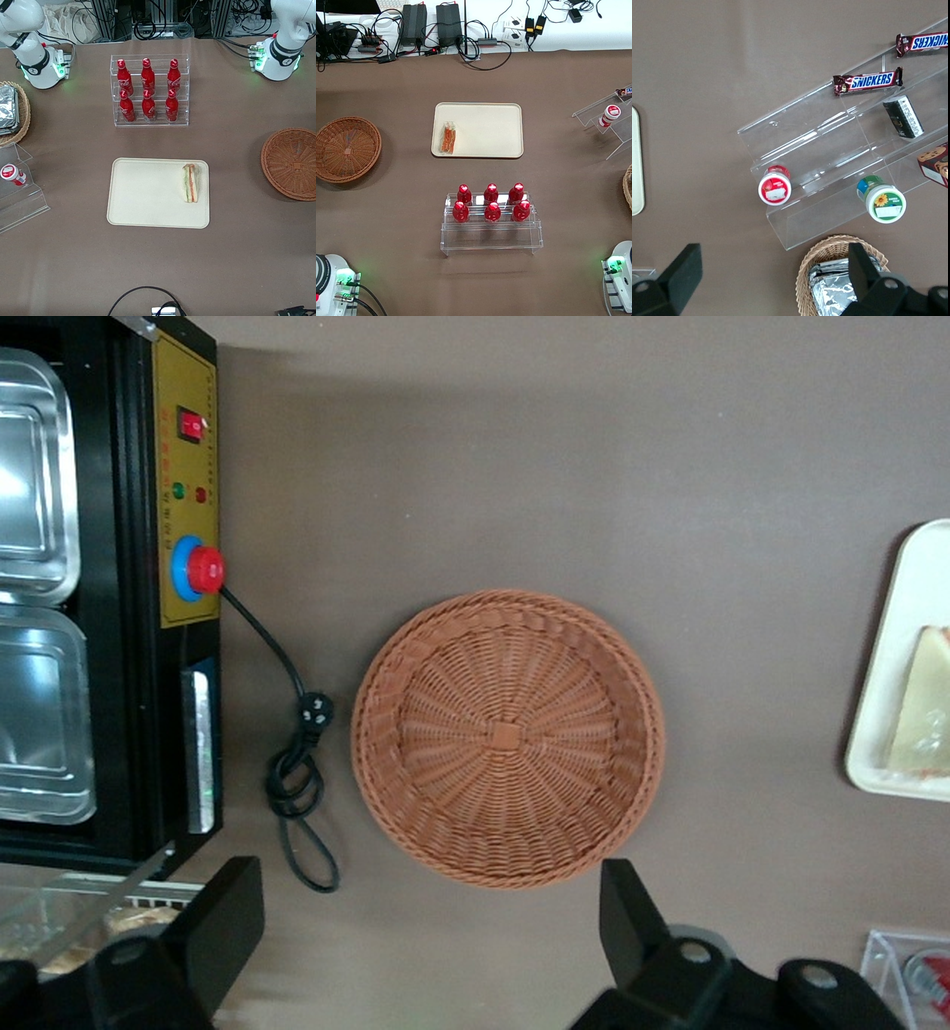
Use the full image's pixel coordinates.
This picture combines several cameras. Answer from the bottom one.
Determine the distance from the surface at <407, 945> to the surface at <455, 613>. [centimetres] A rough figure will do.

Best guess: 39 centimetres.

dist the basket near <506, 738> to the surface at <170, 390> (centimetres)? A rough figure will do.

That's roughly 42 centimetres.

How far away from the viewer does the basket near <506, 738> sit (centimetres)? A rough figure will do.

Approximately 58 centimetres.

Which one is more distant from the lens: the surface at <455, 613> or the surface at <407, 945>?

Farther: the surface at <407, 945>

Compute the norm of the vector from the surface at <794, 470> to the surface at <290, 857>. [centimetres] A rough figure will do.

Roughly 64 centimetres.

